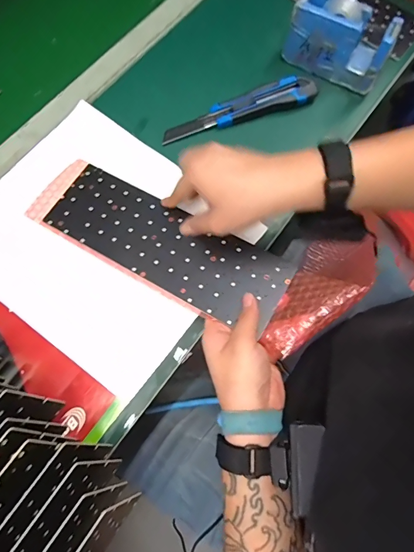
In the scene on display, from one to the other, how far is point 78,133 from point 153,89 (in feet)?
0.40

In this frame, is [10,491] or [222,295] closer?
[10,491]

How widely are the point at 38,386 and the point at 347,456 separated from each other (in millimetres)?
300

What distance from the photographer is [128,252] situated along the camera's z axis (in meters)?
0.41

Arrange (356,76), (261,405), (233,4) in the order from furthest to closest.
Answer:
(233,4) > (356,76) > (261,405)

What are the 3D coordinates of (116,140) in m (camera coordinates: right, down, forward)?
(-0.115, -0.172, 0.465)

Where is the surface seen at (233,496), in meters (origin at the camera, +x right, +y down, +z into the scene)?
(0.023, 0.191, 0.316)

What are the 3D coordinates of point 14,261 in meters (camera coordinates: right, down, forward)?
(-0.219, -0.017, 0.415)

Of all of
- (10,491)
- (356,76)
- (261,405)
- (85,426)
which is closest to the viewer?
(10,491)

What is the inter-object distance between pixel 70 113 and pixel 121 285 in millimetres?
243

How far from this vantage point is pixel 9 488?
26.2 centimetres

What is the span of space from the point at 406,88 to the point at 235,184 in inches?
56.79

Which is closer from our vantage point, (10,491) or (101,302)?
(10,491)

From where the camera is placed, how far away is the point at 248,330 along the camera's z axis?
338 millimetres

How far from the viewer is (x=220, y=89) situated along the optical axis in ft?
1.63

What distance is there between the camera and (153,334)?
388 mm

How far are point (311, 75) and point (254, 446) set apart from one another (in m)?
0.48

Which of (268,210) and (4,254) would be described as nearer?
(268,210)

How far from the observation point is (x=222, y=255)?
15.78 inches

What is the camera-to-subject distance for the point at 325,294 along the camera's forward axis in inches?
14.38

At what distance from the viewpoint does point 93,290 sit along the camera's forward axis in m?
0.40

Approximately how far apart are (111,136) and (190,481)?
45.8 cm

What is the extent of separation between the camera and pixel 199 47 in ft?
1.72
